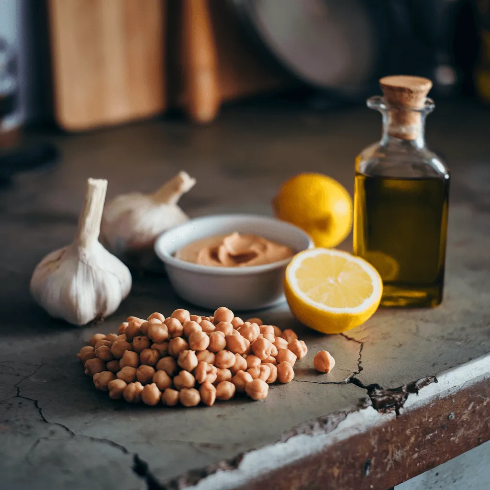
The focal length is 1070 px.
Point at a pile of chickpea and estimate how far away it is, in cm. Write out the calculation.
Location: (193, 358)
Edge pixels: (83, 363), (328, 353)
Apparent span = √((328 − 83)² + (363 − 353)²) = 245 px
Physical span ≈ 14.7 cm
Distance = focal length × physical span / apparent span = 1070 × 14.7 / 245 = 64.2 cm
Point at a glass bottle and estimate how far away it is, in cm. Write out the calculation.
Location: (403, 199)
Edge pixels: (399, 77), (406, 305)
Apparent span = √((406 − 399)² + (305 − 77)²) = 228 px
Physical span ≈ 15.4 cm
Distance = focal length × physical span / apparent span = 1070 × 15.4 / 228 = 72.3 cm
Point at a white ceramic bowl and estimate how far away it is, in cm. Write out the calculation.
Location: (229, 279)
Edge pixels: (165, 265), (312, 246)
Apparent span = √((312 − 165)² + (265 − 246)²) = 148 px
Physical span ≈ 10.1 cm
Distance = focal length × physical span / apparent span = 1070 × 10.1 / 148 = 73.0 cm
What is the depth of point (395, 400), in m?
0.629
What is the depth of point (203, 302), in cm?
73.4
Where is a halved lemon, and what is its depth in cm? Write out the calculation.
Location: (332, 289)
Edge pixels: (284, 280), (380, 299)
Apparent span = √((380 − 284)² + (299 − 280)²) = 98 px
Physical span ≈ 6.3 cm
Distance = focal length × physical span / apparent span = 1070 × 6.3 / 98 = 68.8 cm
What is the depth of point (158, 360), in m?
0.640
